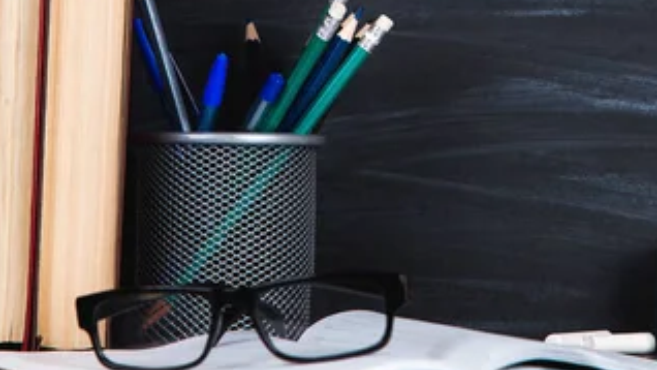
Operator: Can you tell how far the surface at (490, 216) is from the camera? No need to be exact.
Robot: 45 inches.
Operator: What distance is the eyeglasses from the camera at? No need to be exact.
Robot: 37 inches.
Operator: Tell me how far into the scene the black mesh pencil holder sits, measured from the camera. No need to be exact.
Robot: 41 inches.
